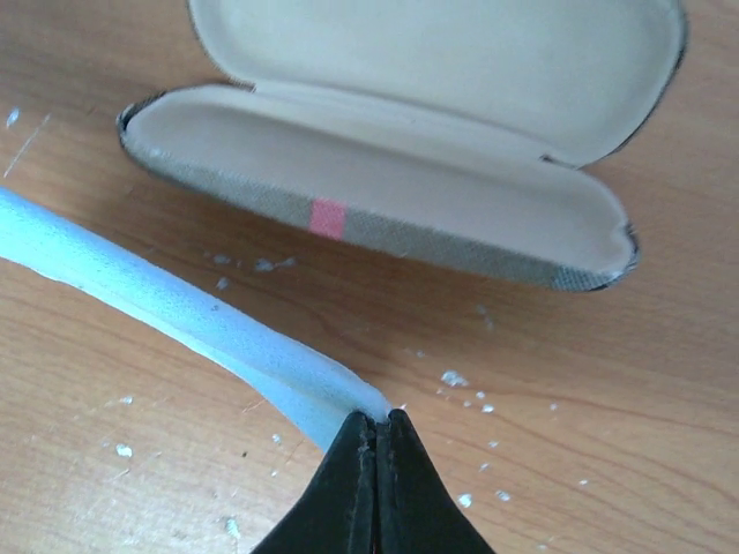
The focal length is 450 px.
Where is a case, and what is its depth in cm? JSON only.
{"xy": [430, 132], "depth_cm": 16.5}
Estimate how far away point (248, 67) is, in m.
0.17
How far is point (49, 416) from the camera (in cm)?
16.6
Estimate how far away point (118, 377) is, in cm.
16.7
